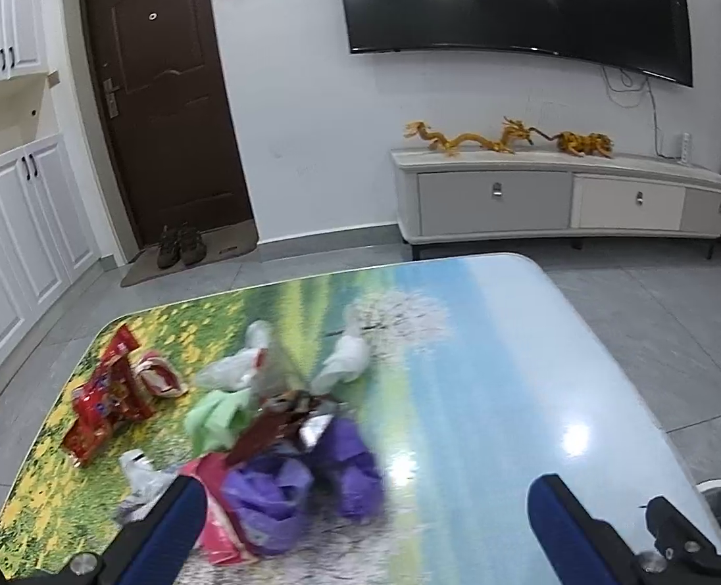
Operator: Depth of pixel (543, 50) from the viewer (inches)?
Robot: 49.5
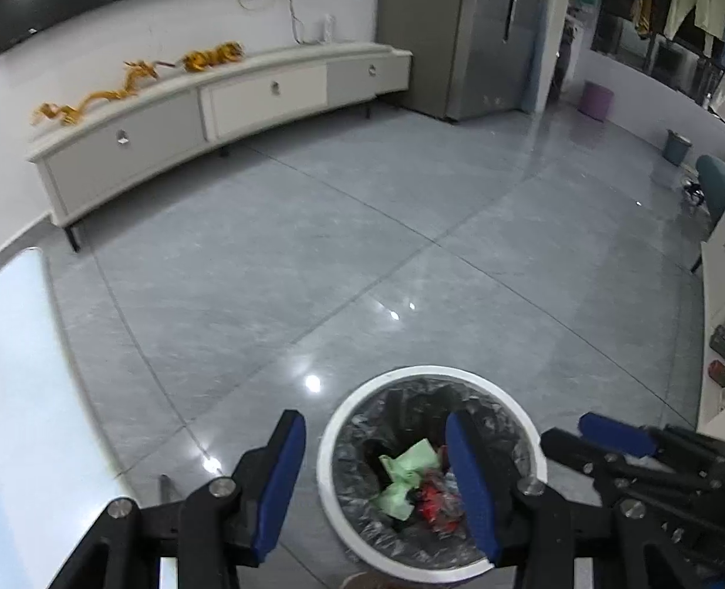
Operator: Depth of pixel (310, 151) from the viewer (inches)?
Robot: 56.6
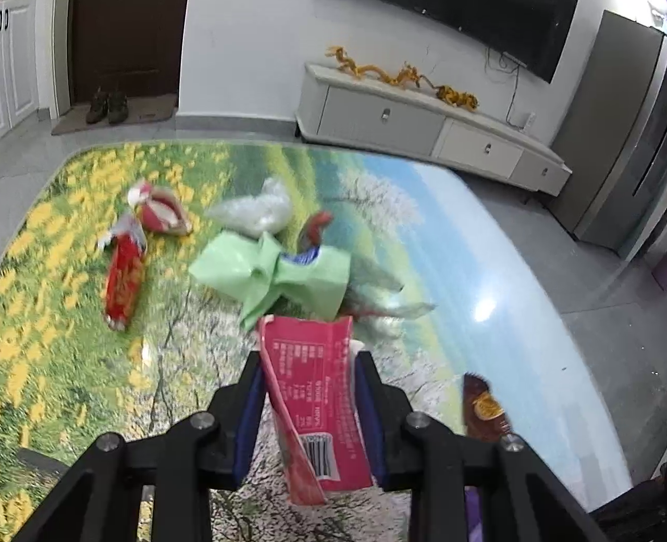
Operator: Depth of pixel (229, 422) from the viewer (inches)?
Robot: 3.0
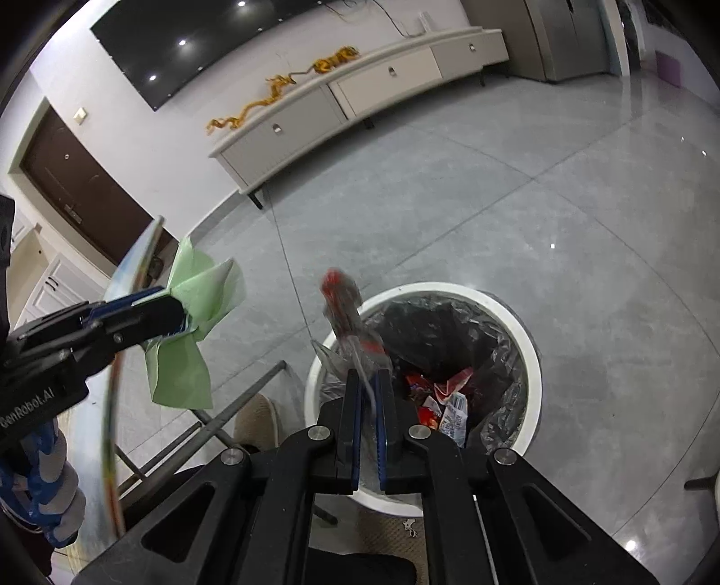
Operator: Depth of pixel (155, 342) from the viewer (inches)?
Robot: 4.6
